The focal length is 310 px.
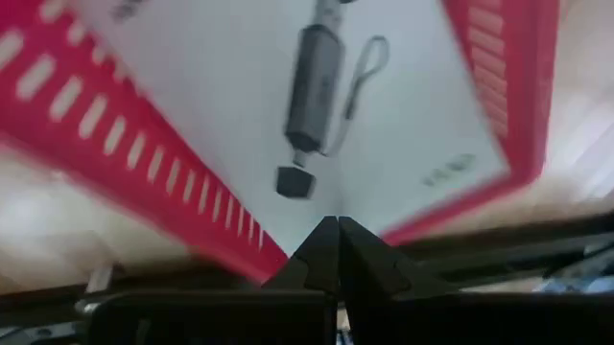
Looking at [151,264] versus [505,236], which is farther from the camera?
[505,236]

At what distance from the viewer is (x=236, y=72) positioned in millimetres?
117

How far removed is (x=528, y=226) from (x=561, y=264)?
0.171ft

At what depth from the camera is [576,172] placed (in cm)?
20.6

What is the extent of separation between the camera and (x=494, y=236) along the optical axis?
0.802 ft

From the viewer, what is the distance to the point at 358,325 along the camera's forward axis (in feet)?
0.259

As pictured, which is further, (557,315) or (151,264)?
(151,264)

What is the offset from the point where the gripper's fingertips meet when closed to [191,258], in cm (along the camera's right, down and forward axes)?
(-8.4, 3.5, 8.8)

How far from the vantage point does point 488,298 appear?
3.5 cm

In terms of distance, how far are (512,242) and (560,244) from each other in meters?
0.041

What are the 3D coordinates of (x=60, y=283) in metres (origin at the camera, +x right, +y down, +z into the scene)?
(-0.156, 0.069, 0.196)

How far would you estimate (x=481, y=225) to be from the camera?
0.233m

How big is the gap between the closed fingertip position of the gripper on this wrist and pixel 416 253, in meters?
0.148

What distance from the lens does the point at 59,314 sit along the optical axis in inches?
7.44

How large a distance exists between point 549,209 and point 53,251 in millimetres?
333

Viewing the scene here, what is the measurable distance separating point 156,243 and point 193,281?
39 millimetres

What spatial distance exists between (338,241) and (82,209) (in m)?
0.140

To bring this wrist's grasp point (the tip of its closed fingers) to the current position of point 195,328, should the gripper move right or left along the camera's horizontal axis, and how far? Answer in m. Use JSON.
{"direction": "left", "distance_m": 0.024}

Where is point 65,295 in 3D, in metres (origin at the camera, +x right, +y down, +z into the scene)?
(-0.152, 0.076, 0.194)

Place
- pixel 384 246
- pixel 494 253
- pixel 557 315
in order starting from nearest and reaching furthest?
pixel 557 315, pixel 384 246, pixel 494 253

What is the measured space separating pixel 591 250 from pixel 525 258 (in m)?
0.065

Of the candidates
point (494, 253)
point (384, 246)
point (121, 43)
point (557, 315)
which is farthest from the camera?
point (494, 253)

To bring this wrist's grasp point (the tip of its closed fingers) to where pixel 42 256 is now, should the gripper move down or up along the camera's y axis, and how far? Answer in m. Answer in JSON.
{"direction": "down", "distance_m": 0.028}

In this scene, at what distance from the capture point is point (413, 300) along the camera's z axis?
0.049 m

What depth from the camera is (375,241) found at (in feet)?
0.275

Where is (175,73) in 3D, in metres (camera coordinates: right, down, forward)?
(-0.048, -0.037, 0.113)

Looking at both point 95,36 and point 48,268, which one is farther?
point 48,268
